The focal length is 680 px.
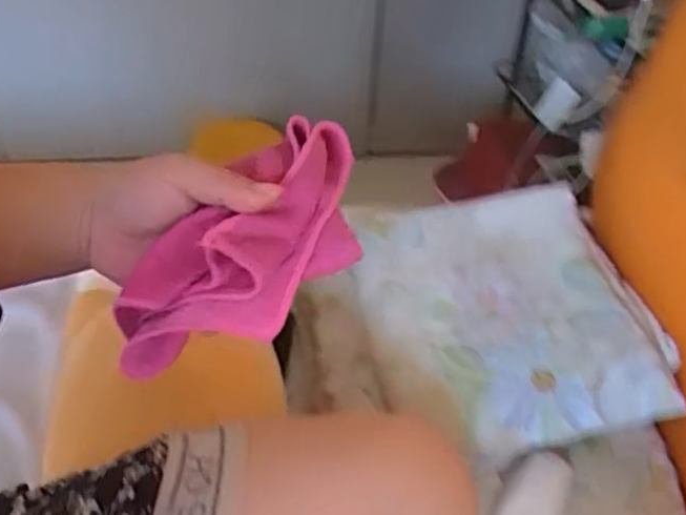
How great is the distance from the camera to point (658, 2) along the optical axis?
0.820 meters

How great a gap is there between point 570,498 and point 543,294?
0.180m

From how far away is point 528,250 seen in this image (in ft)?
2.220

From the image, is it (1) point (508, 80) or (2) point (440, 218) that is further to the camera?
(1) point (508, 80)

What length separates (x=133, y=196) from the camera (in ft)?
1.191

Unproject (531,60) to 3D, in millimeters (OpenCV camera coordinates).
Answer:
(326, -342, 1182)

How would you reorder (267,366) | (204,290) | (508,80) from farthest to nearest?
(508,80)
(267,366)
(204,290)

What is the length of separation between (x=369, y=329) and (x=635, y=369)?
244 millimetres

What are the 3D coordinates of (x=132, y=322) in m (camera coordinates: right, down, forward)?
(-0.115, 0.035, 0.368)

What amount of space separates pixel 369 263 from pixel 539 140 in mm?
509

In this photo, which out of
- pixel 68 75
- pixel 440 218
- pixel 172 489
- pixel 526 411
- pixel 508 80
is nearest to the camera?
pixel 172 489

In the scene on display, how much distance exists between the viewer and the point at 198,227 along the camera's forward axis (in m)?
0.356

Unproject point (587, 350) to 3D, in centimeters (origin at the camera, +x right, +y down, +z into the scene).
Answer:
(20.9, 8.0, 58.4)

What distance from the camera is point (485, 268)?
66.7 centimetres

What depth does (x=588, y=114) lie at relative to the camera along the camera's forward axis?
971 millimetres

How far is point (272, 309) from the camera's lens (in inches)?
13.48

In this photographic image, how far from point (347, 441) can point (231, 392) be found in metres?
0.338

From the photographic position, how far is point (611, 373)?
56.3 centimetres

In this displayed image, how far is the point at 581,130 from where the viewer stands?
38.91 inches

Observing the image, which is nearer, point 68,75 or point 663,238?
point 663,238

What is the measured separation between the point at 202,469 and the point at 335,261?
0.582 ft

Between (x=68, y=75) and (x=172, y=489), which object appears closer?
(x=172, y=489)

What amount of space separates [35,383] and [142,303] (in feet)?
1.678
